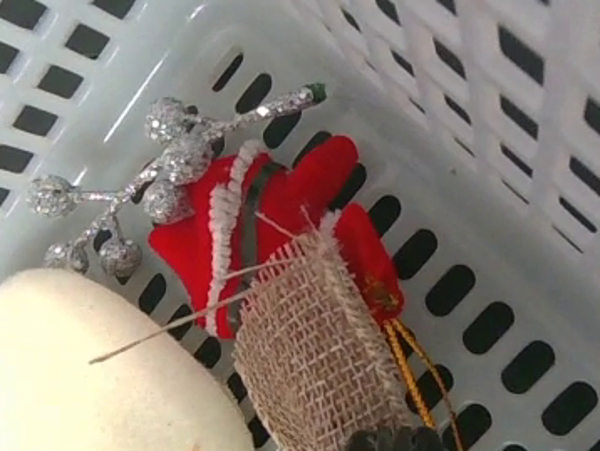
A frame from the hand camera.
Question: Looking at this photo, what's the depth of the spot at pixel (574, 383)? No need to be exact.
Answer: 11 centimetres

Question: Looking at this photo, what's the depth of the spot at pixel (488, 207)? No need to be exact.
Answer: 11 centimetres

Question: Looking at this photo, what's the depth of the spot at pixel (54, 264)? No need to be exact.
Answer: 15 centimetres

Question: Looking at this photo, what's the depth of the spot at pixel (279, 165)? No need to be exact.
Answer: 13 centimetres

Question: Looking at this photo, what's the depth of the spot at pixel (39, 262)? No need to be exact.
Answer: 16 centimetres

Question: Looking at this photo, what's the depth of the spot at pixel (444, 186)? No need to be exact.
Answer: 12 centimetres

